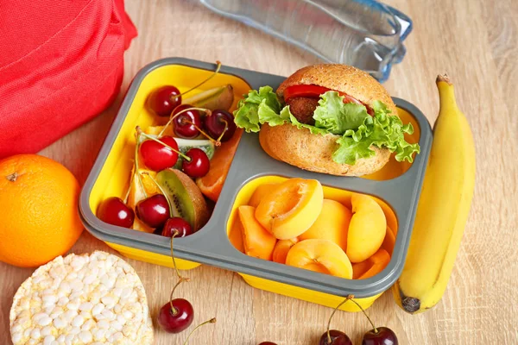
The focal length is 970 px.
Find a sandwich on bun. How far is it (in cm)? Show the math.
Pixel: (327, 121)
Opposite edges: (237, 107), (419, 147)
Apparent size = √((419 - 237)² + (147 - 107)²) = 186 px
True size ≈ 13.5 cm
Depth = focal length · true size / apparent size = 970 · 13.5 / 186 = 70.4 cm
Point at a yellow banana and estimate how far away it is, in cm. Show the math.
Pixel: (439, 208)
Opposite edges: (420, 311), (447, 77)
Apparent size = √((447 - 420)² + (311 - 77)²) = 236 px
True size ≈ 17.3 cm
Depth = focal length · true size / apparent size = 970 · 17.3 / 236 = 71.1 cm
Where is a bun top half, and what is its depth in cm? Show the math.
Pixel: (341, 83)
Opposite edges: (292, 74), (389, 95)
Apparent size = √((389 - 292)² + (95 - 74)²) = 99 px
True size ≈ 7.3 cm
Depth = focal length · true size / apparent size = 970 · 7.3 / 99 = 71.5 cm
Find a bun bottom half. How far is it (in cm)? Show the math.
Pixel: (314, 152)
Opposite edges: (259, 136), (380, 167)
Apparent size = √((380 - 259)² + (167 - 136)²) = 125 px
True size ≈ 9.1 cm
Depth = focal length · true size / apparent size = 970 · 9.1 / 125 = 70.6 cm
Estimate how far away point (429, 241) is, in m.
0.699
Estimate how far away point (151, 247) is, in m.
0.691
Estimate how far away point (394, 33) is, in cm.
83.3
